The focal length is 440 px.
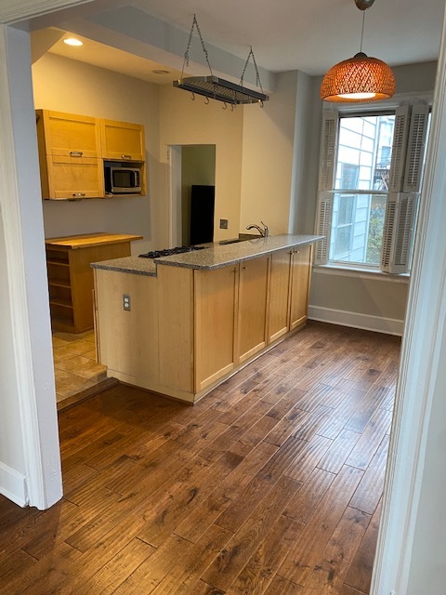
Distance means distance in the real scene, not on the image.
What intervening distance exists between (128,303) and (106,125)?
2.34 metres

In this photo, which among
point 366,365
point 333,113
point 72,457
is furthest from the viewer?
point 333,113

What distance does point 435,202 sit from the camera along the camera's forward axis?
102cm

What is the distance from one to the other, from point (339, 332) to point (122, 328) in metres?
2.54

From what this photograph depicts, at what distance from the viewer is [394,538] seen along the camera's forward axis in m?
1.25

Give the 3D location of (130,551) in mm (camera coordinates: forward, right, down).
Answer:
(1860, -394, 1082)

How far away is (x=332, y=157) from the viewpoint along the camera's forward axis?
4734mm

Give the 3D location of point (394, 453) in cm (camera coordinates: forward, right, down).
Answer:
(121, 47, 43)

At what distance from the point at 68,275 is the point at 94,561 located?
10.1 ft

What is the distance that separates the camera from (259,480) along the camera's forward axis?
7.70ft

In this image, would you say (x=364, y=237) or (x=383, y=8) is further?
(x=364, y=237)

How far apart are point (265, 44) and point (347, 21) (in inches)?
30.1

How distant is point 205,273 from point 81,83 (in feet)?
9.58

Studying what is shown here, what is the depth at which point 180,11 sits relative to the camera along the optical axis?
2992mm

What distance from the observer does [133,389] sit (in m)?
3.38

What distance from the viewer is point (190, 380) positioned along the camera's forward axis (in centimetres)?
309

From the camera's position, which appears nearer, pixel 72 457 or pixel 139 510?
pixel 139 510

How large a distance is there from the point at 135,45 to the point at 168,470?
9.33 ft

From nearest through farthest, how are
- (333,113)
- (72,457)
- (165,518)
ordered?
1. (165,518)
2. (72,457)
3. (333,113)

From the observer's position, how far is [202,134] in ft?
17.4

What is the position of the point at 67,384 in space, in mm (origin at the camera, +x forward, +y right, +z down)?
(3299, -1175, 656)

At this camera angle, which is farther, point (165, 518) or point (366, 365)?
point (366, 365)

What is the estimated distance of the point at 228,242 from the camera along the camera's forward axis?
443 cm
